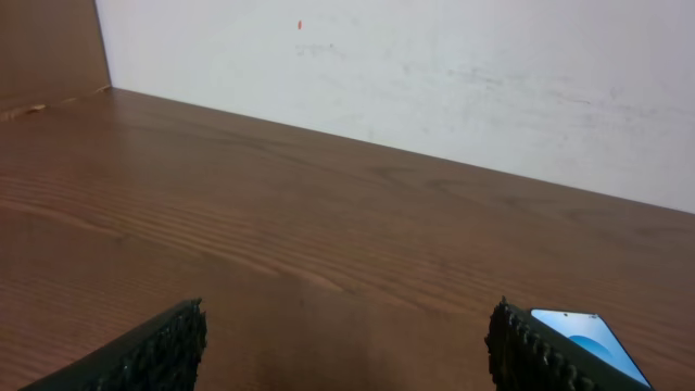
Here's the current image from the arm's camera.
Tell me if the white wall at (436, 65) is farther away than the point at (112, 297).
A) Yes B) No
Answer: A
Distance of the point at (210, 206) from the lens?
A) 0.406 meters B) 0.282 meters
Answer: A
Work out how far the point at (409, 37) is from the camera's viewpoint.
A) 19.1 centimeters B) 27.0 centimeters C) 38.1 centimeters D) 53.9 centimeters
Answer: D
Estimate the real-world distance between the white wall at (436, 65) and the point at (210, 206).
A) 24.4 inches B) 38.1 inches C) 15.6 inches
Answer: C
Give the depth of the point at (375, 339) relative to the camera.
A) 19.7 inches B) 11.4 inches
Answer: B
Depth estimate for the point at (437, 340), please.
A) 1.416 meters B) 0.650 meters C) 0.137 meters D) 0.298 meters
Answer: D
